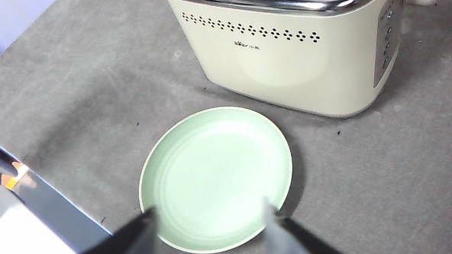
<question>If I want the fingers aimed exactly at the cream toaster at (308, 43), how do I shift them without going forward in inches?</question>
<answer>Right: 3.6 inches, then up: 1.8 inches</answer>
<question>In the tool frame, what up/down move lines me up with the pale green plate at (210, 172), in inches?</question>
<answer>Down: 4.8 inches</answer>
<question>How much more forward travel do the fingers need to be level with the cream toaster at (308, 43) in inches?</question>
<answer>About 9.0 inches</answer>
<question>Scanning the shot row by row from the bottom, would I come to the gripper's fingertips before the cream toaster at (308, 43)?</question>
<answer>Yes</answer>
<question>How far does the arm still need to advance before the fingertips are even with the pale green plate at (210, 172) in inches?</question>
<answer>About 11.6 inches</answer>
